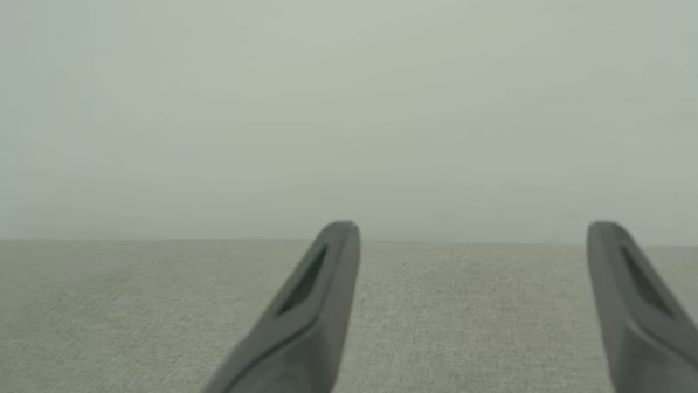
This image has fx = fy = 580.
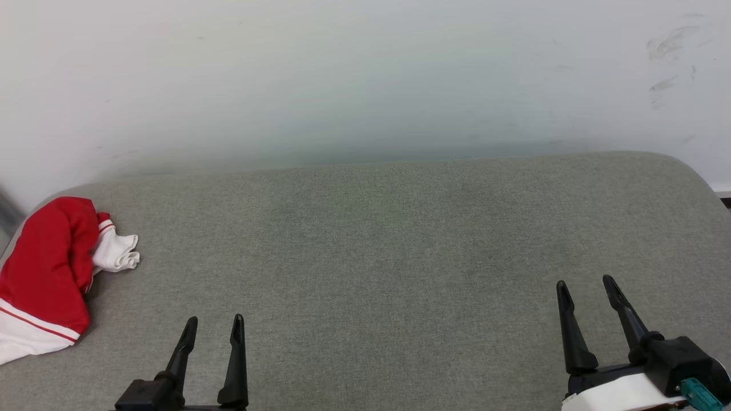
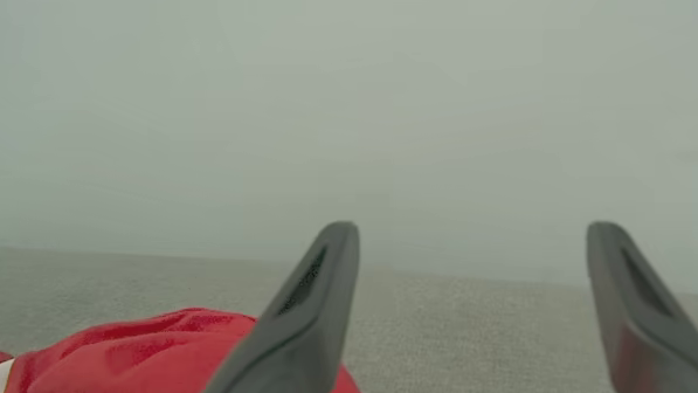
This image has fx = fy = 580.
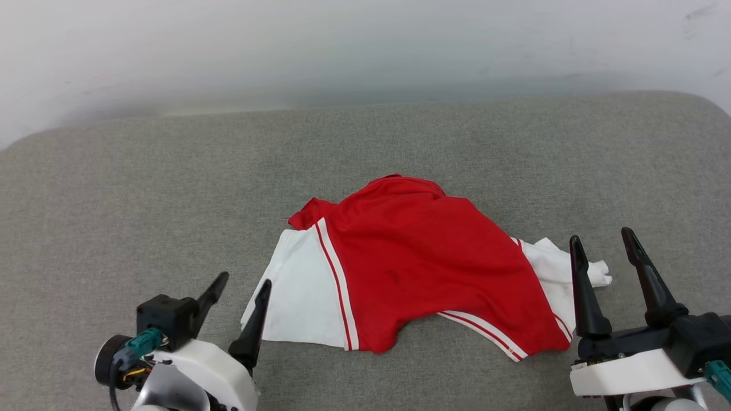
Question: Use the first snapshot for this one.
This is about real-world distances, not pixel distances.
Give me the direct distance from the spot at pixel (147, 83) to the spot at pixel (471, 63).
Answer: It's about 39.9 cm.

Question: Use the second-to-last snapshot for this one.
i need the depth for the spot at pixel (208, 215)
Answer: The depth is 75.1 cm.

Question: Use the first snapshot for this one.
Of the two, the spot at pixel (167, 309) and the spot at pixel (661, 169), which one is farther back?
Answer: The spot at pixel (661, 169) is deeper.

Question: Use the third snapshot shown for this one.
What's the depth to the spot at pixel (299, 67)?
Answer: Depth: 65.3 cm.

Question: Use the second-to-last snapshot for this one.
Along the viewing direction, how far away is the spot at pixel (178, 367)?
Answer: 27.4 cm.

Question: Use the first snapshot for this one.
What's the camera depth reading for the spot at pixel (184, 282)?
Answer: Approximately 48.6 cm.

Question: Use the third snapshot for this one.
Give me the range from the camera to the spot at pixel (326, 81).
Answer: The camera is 64.7 cm from the spot at pixel (326, 81).

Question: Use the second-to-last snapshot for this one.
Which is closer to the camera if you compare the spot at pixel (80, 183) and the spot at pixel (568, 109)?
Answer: The spot at pixel (568, 109), I think.

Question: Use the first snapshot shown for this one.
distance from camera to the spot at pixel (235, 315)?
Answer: It's about 42.4 cm away.

